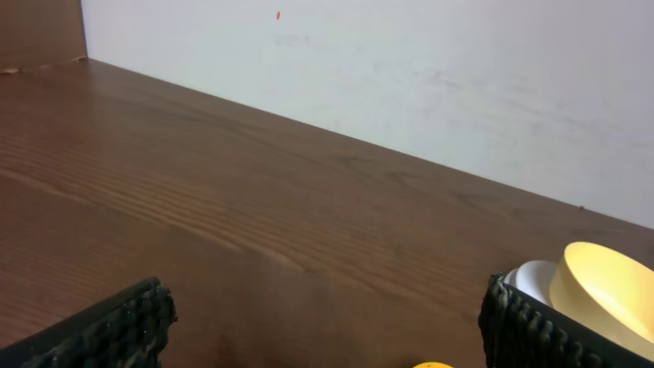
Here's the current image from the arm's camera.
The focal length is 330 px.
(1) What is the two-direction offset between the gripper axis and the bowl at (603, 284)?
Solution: In gripper coordinates, pointing the fingers straight at the bowl at (603, 284) calls for a shift of 10.5 inches right and 6.2 inches down.
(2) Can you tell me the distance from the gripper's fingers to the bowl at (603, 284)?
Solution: Distance from the claw tips to the bowl at (603, 284) is estimated at 14.0 inches.
